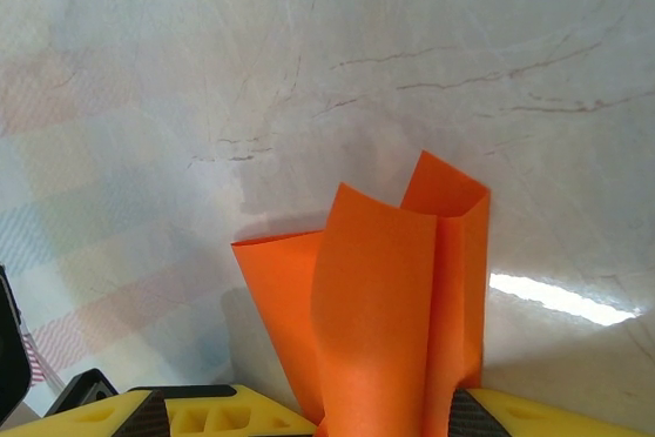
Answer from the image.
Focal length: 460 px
### how far to the orange paper @ x=371, y=301 from the fingertips
A) 1.2 in
B) 0.6 in
A) 1.2 in

